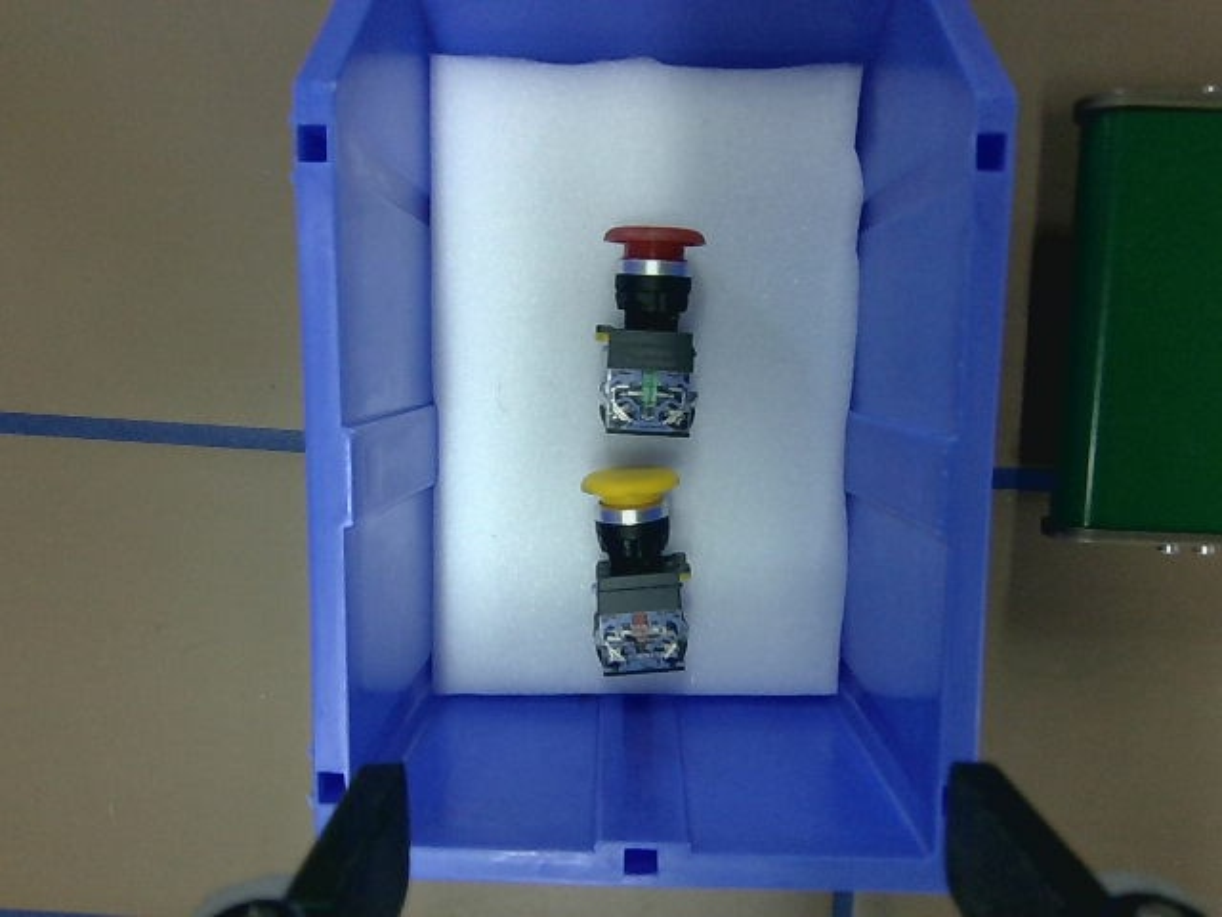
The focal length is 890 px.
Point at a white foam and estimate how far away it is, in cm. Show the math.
Pixel: (554, 153)
Edges: (646, 62), (646, 688)
Span in pixels = 688 - 62 = 626 px
Physical span ≈ 25.4 cm
Depth = focal length * physical span / span in pixels = 890 * 25.4 / 626 = 36.1 cm
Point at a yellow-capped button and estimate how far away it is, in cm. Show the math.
Pixel: (621, 488)
Edges: (581, 487), (674, 487)
Span in pixels = 674 - 581 = 93 px
Physical span ≈ 3.6 cm
Depth = focal length * physical span / span in pixels = 890 * 3.6 / 93 = 34.5 cm
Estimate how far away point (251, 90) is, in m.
0.379
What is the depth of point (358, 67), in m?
0.268
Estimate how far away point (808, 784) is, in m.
0.308
